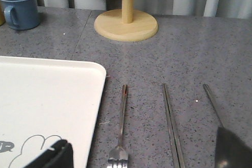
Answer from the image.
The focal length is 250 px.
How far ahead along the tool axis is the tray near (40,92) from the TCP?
About 10.7 in, forward only.

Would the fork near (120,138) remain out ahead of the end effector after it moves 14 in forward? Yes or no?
no

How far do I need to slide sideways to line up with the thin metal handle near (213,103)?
Should be 4.4 in to the right.

